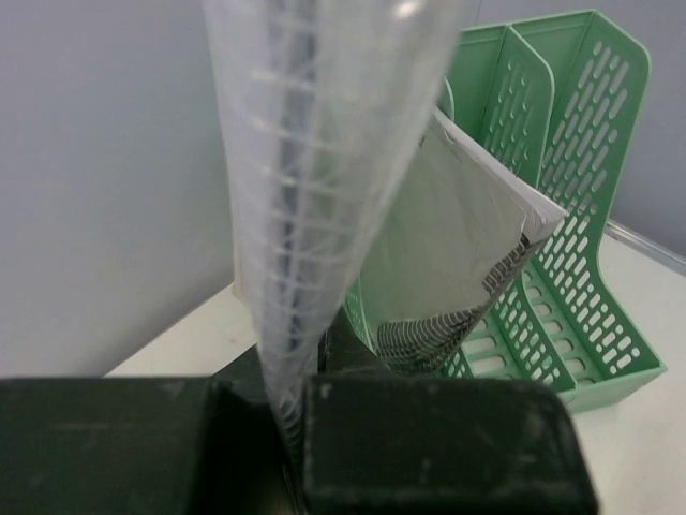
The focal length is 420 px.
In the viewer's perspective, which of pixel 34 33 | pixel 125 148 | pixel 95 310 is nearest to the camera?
pixel 34 33

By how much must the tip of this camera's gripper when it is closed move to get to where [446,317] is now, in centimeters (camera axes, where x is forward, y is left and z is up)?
(19.9, -9.8, -2.9)

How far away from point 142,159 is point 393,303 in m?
0.266

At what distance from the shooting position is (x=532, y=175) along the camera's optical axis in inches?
13.94

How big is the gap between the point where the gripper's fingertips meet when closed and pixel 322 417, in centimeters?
11.7

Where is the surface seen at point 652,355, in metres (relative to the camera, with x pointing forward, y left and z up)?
(0.366, -0.280, -0.083)

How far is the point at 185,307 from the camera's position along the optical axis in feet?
1.723

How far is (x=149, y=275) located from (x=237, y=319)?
0.112m

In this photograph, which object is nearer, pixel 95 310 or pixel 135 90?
pixel 135 90

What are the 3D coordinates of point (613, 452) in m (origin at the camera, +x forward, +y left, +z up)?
(0.400, -0.268, -0.183)

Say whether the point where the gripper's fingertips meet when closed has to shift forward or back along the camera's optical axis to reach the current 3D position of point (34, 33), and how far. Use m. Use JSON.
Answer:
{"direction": "forward", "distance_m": 0.114}

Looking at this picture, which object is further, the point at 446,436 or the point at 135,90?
the point at 135,90

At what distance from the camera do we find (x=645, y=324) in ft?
1.558

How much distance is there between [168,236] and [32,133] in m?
0.165

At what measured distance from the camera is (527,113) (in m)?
0.341

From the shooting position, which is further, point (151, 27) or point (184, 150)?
point (184, 150)

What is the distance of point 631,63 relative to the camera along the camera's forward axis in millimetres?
326

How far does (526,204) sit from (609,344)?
25.0 centimetres

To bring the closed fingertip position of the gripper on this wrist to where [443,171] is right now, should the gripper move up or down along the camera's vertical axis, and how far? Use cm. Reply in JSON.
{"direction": "up", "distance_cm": 8.4}

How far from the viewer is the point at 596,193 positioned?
39.3 centimetres

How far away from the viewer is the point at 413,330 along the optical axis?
390mm

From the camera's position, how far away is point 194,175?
41.8 centimetres

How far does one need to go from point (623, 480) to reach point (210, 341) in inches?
17.26

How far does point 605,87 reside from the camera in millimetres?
358

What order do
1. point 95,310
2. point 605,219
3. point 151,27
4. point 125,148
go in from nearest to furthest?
point 151,27 < point 125,148 < point 605,219 < point 95,310

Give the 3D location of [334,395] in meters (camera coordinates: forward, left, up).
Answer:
(0.033, 0.000, -0.011)

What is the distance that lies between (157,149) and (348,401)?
391 mm
